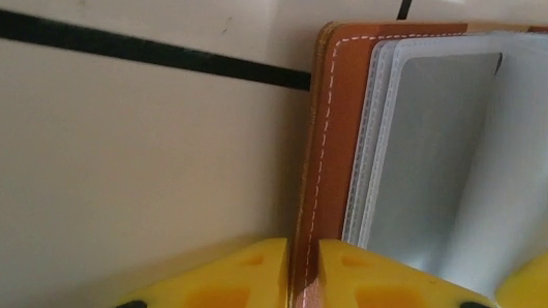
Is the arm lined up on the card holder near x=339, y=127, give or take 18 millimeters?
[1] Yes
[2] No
2
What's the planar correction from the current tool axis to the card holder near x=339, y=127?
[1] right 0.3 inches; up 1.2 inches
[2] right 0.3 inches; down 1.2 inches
1
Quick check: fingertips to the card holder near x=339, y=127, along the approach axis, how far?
0.3 inches.
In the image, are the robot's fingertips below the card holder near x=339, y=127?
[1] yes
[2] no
1
